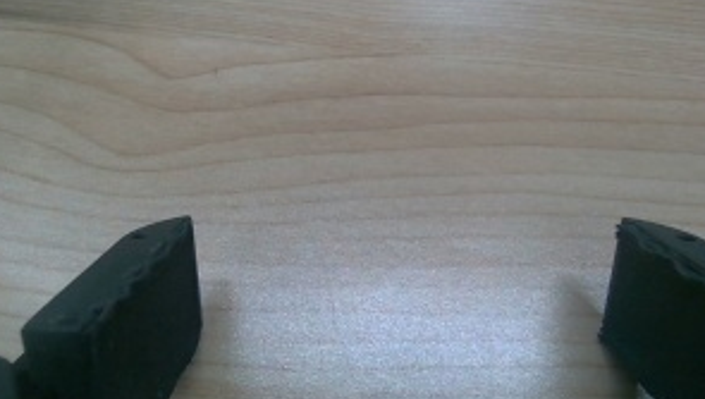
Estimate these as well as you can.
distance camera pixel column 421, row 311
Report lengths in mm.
~106 millimeters
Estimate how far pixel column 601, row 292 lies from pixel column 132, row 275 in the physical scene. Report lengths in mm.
~92 millimeters
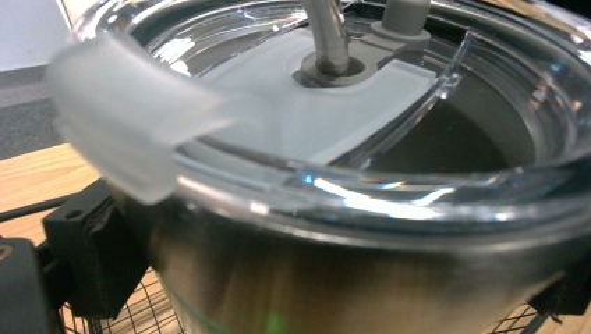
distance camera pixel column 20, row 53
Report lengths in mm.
~1248 millimeters
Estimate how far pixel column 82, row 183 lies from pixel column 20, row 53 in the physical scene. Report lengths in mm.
~1446 millimeters
